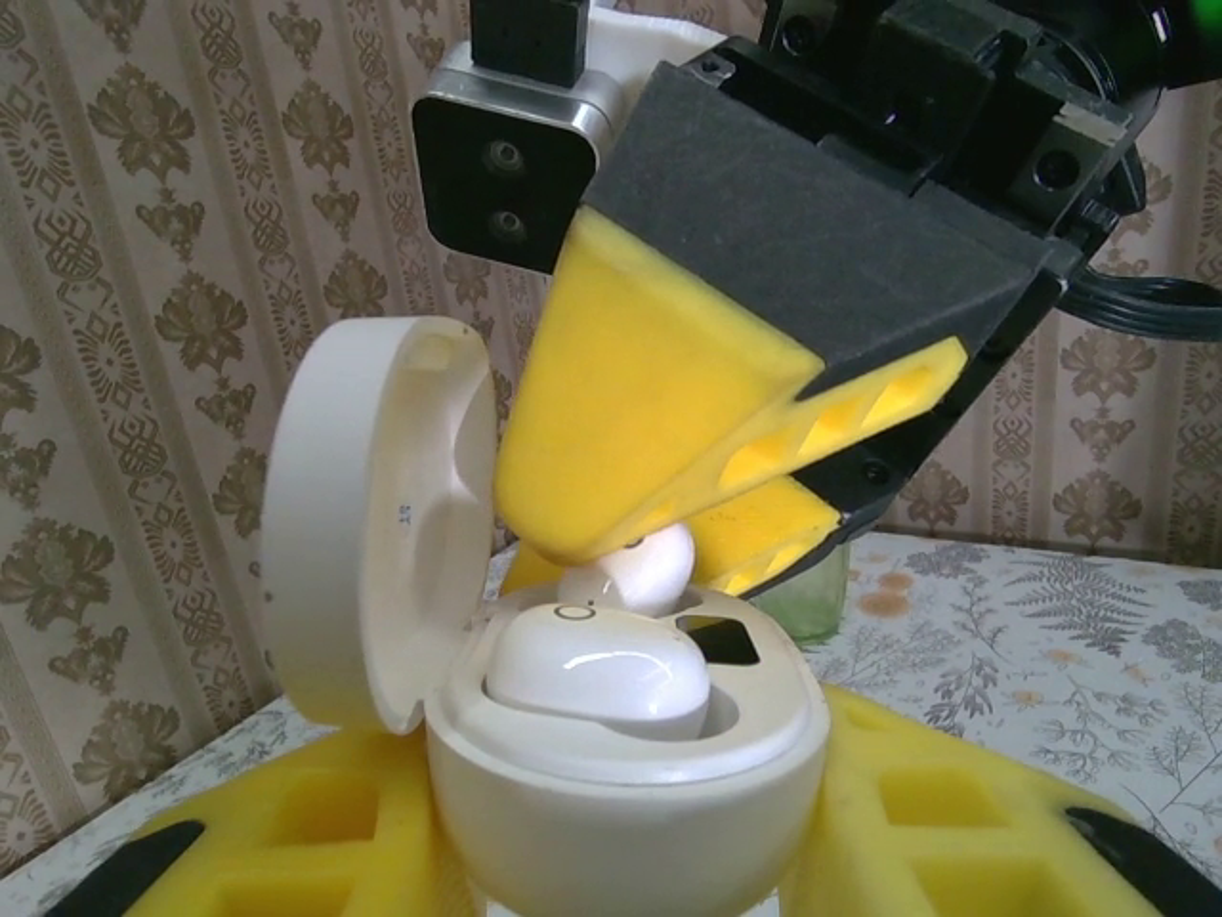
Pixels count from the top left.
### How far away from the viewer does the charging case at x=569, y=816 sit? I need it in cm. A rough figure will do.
6cm

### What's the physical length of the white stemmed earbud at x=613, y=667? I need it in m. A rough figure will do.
0.02m

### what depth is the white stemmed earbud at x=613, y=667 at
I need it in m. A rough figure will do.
0.07m

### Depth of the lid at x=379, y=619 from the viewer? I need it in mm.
70mm

